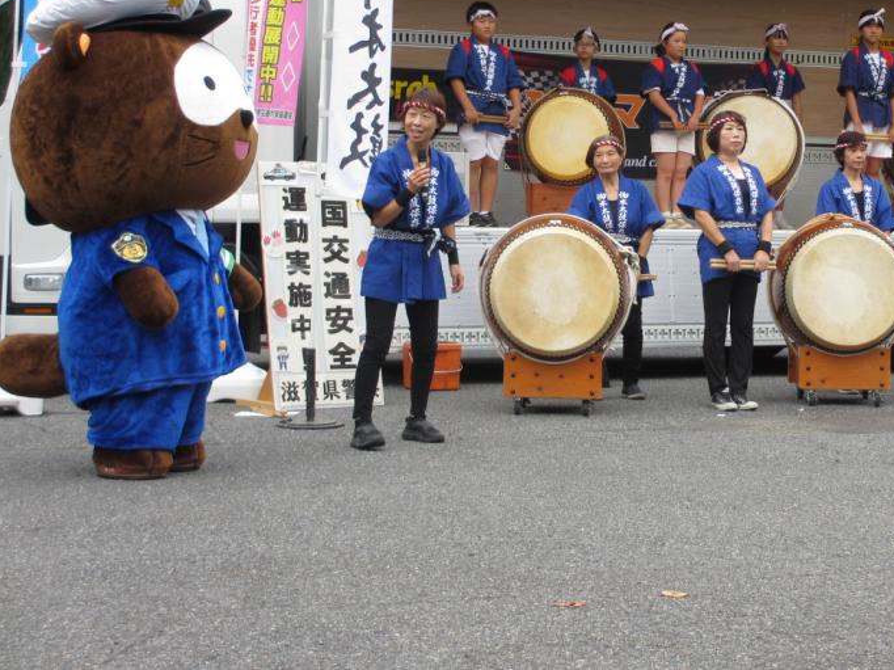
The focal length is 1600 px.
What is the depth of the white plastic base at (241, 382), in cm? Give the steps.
Opposite edges: (212, 384), (263, 382)
Real span ≈ 30.5 cm
Apparent span = √((263 - 212)² + (384 - 382)²) = 51 px
Distance = focal length · real span / apparent span = 1600 · 30.5 / 51 = 956.9 cm
